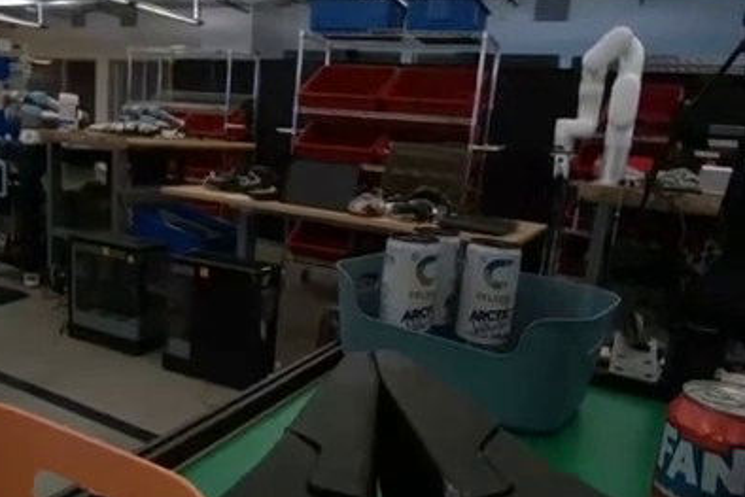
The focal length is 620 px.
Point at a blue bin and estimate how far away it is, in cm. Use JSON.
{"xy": [439, 12], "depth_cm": 346.6}
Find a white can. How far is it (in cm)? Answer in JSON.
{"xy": [492, 256], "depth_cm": 59.8}
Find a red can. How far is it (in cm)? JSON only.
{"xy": [728, 439], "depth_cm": 33.8}
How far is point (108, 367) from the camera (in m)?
2.749
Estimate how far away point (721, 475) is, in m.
0.341
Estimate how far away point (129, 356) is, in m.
2.890
